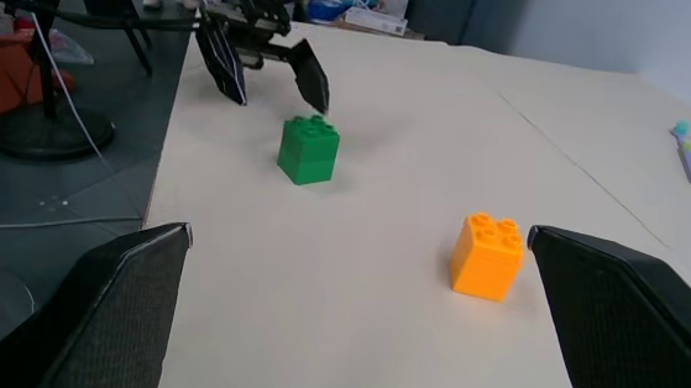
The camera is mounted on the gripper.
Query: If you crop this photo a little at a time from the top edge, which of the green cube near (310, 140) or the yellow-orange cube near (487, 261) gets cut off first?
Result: the green cube
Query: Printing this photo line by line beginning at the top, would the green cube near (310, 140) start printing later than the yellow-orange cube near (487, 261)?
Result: no
